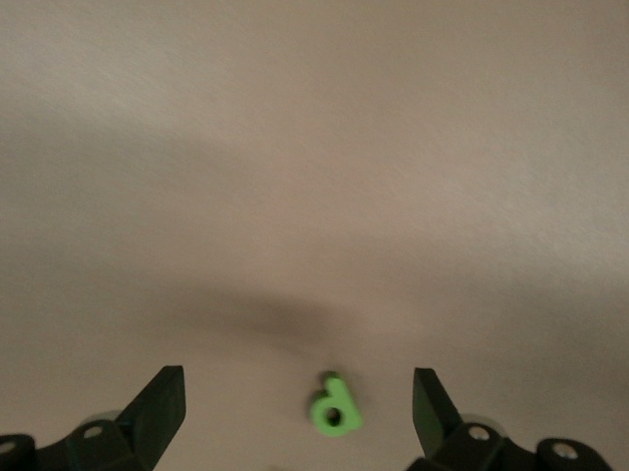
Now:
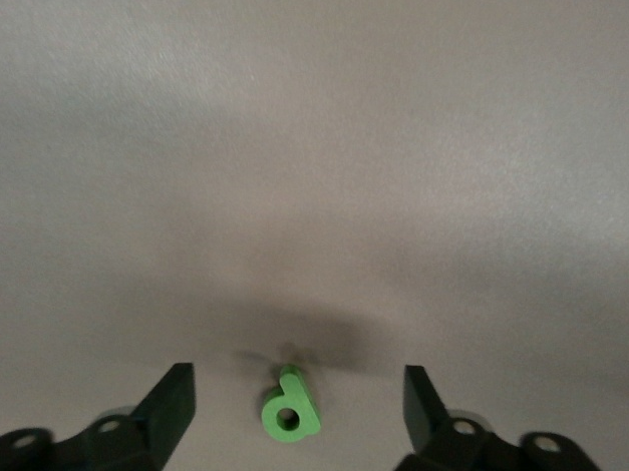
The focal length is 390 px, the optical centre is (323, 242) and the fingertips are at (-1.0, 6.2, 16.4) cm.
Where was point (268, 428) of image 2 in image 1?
[316, 425]
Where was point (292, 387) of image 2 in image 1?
[336, 389]
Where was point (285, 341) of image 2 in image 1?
[327, 348]
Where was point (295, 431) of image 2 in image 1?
[340, 427]
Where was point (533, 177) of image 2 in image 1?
[524, 214]
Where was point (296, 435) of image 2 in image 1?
[341, 430]
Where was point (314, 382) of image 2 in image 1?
[354, 385]
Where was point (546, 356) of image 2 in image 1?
[544, 359]
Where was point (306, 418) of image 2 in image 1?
[349, 415]
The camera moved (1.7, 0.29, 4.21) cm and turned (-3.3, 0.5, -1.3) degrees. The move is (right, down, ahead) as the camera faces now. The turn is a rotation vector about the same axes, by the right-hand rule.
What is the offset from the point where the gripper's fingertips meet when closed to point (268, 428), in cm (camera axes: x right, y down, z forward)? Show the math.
In image 1: (316, 425)
Lens distortion: small
Without the rotation = (316, 425) rotated by (3.3, -0.5, 1.3) degrees = (309, 398)
Shift in x = 309 - 268 = 41 px
Pixels from centre = 309 - 323 = -14 px
Depth = (focal length × move right - pixels from centre × move ahead) / shift = (390 × 1.7 - (-14) × 4.21) / 41 = (663 - (-58.94)) / 41 = 721.94 / 41 = 17.6 cm
Right of the camera = (x - centre x) × depth / focal length = (268 - 323) × 17.6 / 390 = -2.5 cm
Down from the camera = (y - centre y) × depth / focal length = (428 - 242) × 17.6 / 390 = 8.4 cm
From the fingertips = (right, down, depth) - fingertips = (-2.5, 8.4, 17.6) - (-1.0, 6.2, 16.4) = (-1.5, 2.2, 1.2) cm
Between the fingers? no
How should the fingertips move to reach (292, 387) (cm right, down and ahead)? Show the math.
In image 1: (336, 389)
Lens distortion: small
Without the rotation = (336, 389) rotated by (3.3, -0.5, 1.3) degrees = (329, 364)
Shift in x = 329 - 292 = 37 px
Pixels from centre = 329 - 323 = 6 px
Depth = (focal length × move right - pixels from centre × move ahead) / shift = (390 × 1.7 - 6 × 4.21) / 37 = (663 - 25.26) / 37 = 637.74 / 37 = 17.2 cm
Right of the camera = (x - centre x) × depth / focal length = (292 - 323) × 17.2 / 390 = -1.4 cm
Down from the camera = (y - centre y) × depth / focal length = (387 - 242) × 17.2 / 390 = 6.4 cm
From the fingertips = (right, down, depth) - fingertips = (-1.4, 6.4, 17.2) - (-1.0, 6.2, 16.4) = (-0.4, 0.2, 0.8) cm
Between the fingers? maybe
